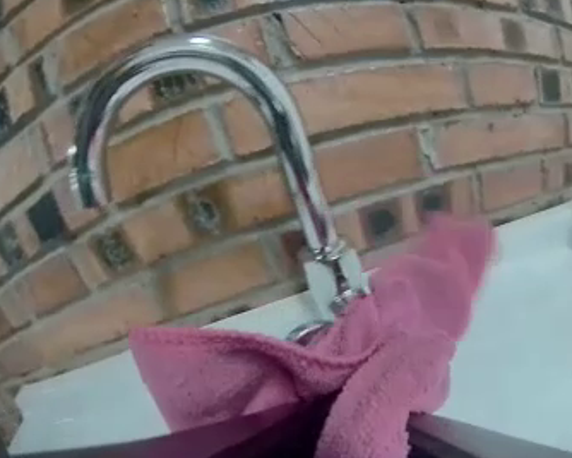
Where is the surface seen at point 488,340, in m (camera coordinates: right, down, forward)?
(0.176, 0.094, 0.168)

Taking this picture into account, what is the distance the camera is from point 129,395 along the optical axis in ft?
0.76

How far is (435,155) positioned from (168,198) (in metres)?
0.26

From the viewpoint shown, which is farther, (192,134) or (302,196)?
(192,134)

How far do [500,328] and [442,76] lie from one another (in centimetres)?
25.2

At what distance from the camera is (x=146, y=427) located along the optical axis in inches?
7.88

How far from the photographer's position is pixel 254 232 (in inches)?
9.68

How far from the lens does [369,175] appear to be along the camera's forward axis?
0.24 meters

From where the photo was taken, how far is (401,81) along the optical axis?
0.21 metres

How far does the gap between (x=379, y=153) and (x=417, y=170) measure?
45 mm

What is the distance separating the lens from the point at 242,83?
142mm

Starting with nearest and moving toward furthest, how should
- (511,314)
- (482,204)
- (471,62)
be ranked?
(511,314) < (471,62) < (482,204)

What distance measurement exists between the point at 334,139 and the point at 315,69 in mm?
62

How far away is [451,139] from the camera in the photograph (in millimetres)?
230

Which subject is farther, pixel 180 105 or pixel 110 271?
pixel 110 271

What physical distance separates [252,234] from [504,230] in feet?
0.98

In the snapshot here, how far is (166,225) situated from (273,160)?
111 mm

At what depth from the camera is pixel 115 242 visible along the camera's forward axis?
239 mm

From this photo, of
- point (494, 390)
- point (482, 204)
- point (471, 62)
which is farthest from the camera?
point (482, 204)

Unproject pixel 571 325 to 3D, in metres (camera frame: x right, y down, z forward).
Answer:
(0.266, 0.080, 0.140)

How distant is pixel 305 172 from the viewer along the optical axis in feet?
0.53

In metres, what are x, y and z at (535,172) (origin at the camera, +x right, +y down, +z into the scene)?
(0.310, -0.091, 0.241)

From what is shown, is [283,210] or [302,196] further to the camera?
[283,210]
